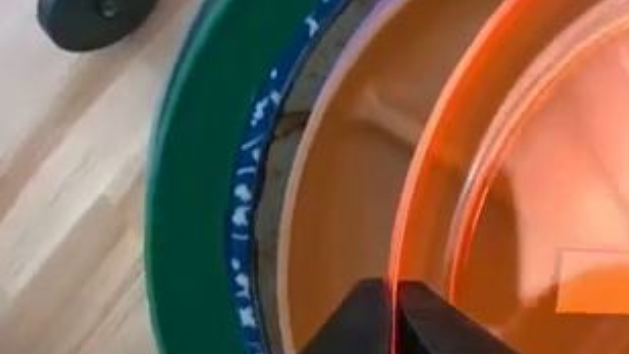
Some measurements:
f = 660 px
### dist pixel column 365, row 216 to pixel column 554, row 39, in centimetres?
Looks like 6.2 centimetres.

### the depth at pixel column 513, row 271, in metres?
The camera is 0.129 metres from pixel column 513, row 271.

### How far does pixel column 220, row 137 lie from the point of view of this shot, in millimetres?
It's about 209 millimetres away.

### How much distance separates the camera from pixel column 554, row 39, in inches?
4.9 inches.

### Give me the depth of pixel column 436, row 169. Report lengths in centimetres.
About 12.4 centimetres.

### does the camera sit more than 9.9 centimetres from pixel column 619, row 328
yes

